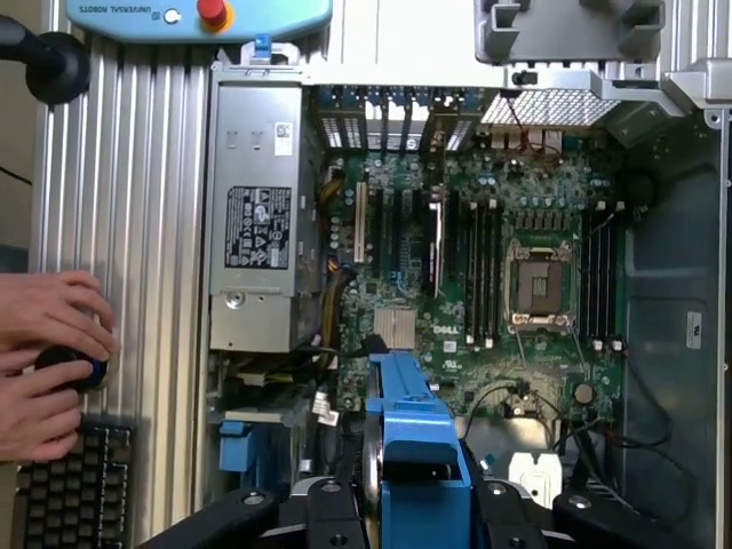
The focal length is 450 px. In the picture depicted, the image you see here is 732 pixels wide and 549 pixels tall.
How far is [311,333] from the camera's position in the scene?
0.45 m

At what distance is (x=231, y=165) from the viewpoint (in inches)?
13.93

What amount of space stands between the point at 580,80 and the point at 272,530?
372 millimetres

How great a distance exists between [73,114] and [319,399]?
450mm

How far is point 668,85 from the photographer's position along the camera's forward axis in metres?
0.35

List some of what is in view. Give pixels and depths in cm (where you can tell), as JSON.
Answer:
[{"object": "disk", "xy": [411, 422], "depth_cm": 11.0}, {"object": "teach pendant", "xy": [195, 13]}, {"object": "keyboard", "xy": [68, 492], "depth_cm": 49.3}, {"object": "motherboard", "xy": [502, 262], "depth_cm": 49.1}]

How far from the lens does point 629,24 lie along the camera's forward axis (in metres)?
0.49

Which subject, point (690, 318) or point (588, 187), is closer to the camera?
point (690, 318)

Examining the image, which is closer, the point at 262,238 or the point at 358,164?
the point at 262,238

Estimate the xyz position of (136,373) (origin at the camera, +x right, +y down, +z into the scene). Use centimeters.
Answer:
(-27.0, 11.1, 52.8)

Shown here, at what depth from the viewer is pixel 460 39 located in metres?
0.52

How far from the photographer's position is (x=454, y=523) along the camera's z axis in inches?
3.86

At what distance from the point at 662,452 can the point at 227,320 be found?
1.337 feet

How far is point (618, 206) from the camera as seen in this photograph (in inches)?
18.65

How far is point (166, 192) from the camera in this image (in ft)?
1.75

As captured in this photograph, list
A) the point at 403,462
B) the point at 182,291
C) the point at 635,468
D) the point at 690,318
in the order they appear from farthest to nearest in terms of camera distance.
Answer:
the point at 182,291 > the point at 635,468 > the point at 690,318 > the point at 403,462

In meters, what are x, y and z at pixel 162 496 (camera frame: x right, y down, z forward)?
(-0.236, 0.254, 0.521)

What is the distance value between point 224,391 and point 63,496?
0.28m
